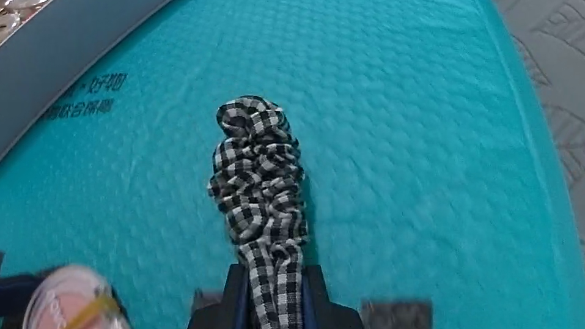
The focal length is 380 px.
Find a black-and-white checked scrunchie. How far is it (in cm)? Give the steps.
Position in the image: (253, 186)
Edges: (227, 223), (304, 218)
Span in pixels = √((304 − 227)² + (223 − 218)²) = 77 px
True span ≈ 2.5 cm
Distance = focal length × true span / span in pixels = 380 × 2.5 / 77 = 12.3 cm
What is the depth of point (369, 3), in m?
0.201
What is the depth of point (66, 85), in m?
0.218
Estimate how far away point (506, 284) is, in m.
0.107
